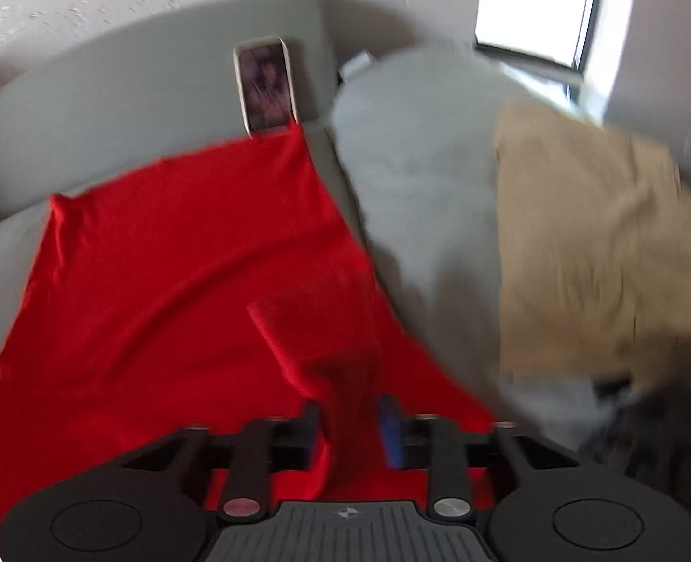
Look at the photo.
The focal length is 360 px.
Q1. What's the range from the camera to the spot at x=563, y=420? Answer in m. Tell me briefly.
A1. Depth: 0.17 m.

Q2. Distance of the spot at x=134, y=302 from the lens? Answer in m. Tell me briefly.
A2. Around 0.26 m.

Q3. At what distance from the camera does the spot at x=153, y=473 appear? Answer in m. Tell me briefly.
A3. That's 0.06 m.

